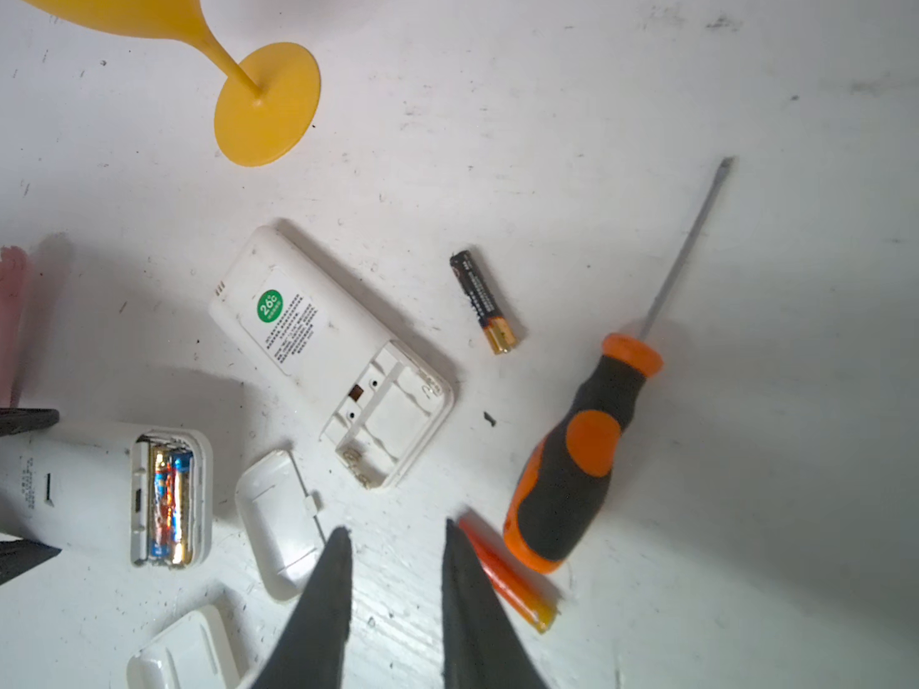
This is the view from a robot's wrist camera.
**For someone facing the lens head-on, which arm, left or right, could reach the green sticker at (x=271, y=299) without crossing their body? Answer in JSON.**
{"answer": "right"}

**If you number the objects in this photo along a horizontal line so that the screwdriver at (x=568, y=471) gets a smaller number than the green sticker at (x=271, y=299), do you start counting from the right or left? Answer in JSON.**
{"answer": "right"}

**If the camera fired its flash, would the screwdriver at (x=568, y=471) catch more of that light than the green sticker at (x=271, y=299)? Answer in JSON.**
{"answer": "yes"}

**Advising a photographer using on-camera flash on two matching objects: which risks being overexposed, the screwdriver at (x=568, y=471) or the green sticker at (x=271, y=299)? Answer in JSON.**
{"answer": "the screwdriver"}

